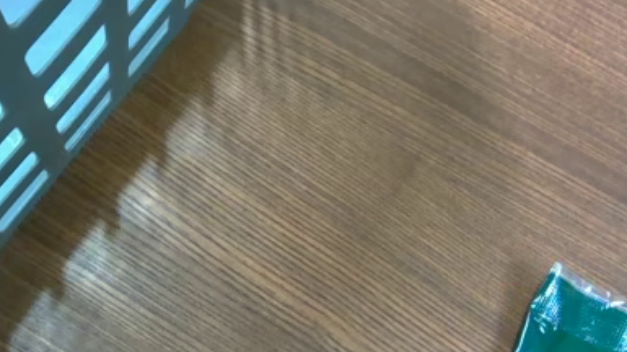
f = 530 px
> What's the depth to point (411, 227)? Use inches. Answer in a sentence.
From where the picture was taken, point (411, 227) is about 9.9 in away.
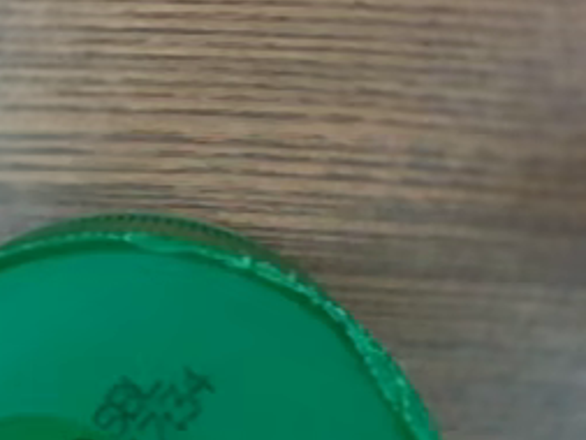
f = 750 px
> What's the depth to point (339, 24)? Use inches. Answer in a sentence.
From where the picture was taken, point (339, 24) is about 6.0 in away.
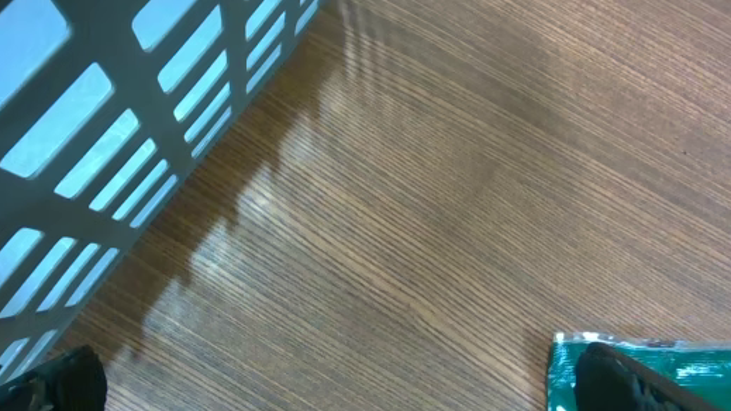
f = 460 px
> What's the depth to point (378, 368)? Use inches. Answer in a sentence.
From where the picture was taken, point (378, 368) is about 8.7 in away.
